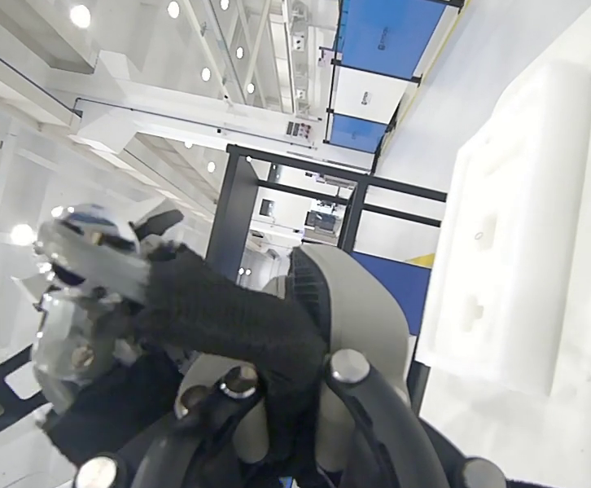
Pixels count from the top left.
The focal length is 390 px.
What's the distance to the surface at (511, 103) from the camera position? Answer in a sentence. In camera coordinates, the surface at (511, 103) has a depth of 16.6 inches.
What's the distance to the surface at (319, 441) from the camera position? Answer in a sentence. In camera coordinates, the surface at (319, 441) has a depth of 3.9 inches.
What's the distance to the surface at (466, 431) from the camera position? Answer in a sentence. In camera coordinates, the surface at (466, 431) has a depth of 16.1 inches.
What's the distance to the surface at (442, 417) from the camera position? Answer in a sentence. In camera coordinates, the surface at (442, 417) has a depth of 18.8 inches.
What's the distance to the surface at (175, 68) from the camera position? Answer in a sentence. In camera coordinates, the surface at (175, 68) has a depth of 217.8 inches.
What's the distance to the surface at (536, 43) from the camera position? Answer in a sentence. In camera coordinates, the surface at (536, 43) has a depth of 75.4 inches.
